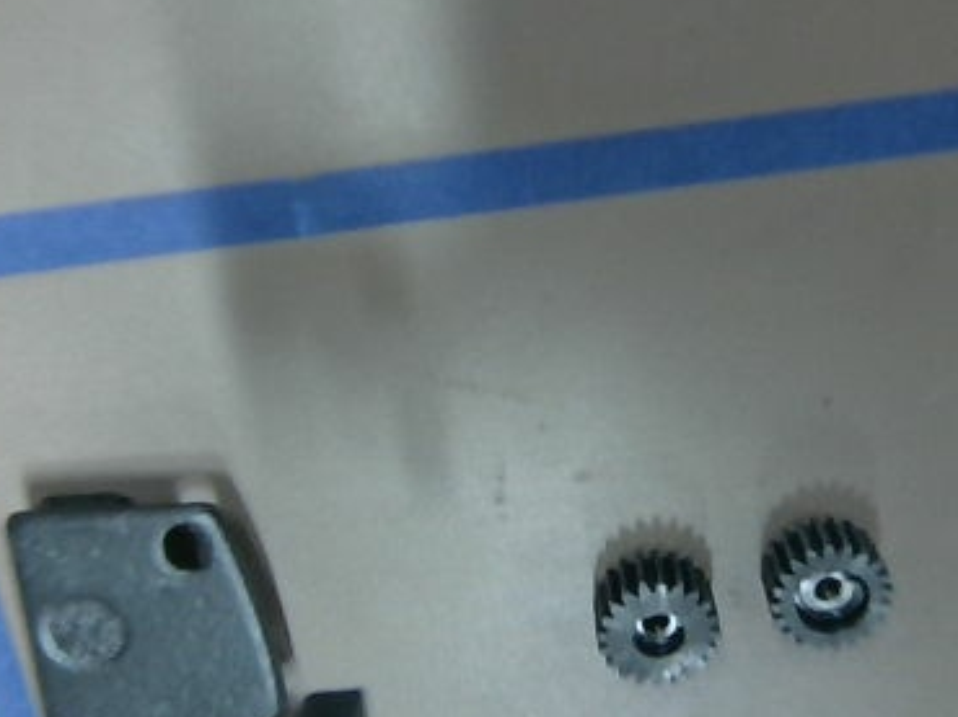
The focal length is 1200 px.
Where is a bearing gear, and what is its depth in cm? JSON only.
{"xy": [656, 612], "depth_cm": 21.0}
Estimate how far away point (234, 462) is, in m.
0.205
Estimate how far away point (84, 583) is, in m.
0.200
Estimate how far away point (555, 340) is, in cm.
20.1
